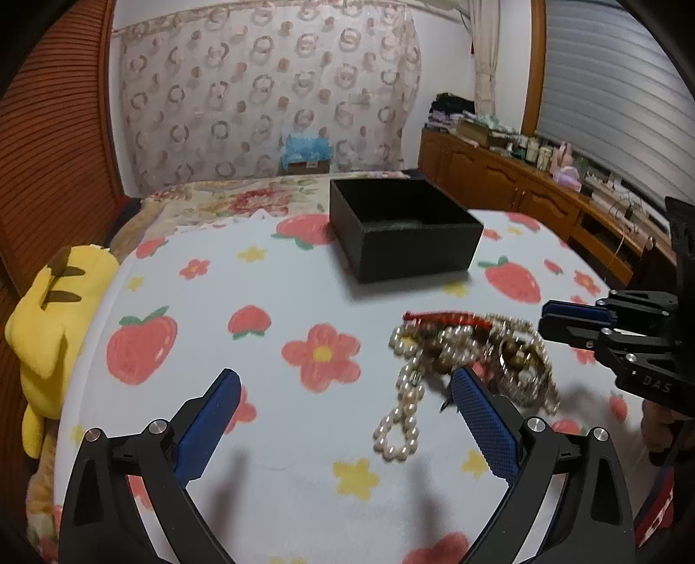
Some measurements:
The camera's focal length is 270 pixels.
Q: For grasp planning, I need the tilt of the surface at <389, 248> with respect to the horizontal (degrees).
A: 89
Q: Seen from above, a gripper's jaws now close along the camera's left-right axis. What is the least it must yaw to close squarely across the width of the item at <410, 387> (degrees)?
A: 10
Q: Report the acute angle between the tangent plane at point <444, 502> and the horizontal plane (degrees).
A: 0
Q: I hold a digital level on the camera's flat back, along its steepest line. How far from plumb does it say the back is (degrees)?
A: 40
